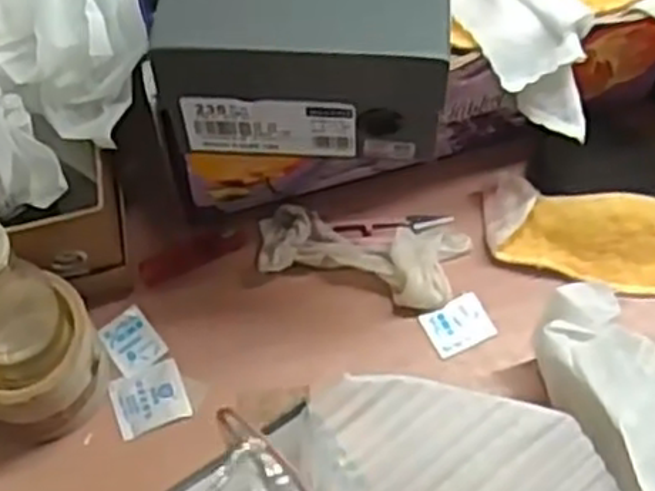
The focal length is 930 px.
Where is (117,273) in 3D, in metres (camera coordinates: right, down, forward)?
(-0.154, 0.021, 0.683)

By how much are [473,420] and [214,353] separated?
0.662 ft

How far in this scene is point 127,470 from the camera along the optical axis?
2.080 feet

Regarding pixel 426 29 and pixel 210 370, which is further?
pixel 210 370

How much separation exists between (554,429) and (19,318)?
324 mm

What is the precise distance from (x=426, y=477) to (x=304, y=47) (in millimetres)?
246

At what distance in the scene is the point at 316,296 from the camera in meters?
0.689

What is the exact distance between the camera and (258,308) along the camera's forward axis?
0.683 m

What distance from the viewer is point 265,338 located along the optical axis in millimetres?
673

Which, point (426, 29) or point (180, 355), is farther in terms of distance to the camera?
point (180, 355)

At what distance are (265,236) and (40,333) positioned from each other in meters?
0.192

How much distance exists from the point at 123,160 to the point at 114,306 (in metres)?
0.122

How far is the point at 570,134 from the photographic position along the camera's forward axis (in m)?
0.648

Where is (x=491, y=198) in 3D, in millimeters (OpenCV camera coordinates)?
(124, -36, 715)

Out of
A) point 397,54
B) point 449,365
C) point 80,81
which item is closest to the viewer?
point 397,54

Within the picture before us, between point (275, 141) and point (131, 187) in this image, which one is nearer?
point (275, 141)

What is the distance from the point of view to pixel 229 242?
706 mm

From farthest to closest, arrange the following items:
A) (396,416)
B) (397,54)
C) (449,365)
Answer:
1. (449,365)
2. (396,416)
3. (397,54)

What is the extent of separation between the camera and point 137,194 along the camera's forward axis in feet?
2.386

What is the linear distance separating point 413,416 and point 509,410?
5.5cm

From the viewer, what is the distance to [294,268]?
27.43 inches

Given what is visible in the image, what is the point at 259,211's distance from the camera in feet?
2.359

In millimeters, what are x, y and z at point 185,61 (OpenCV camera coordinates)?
(-78, -101, 507)
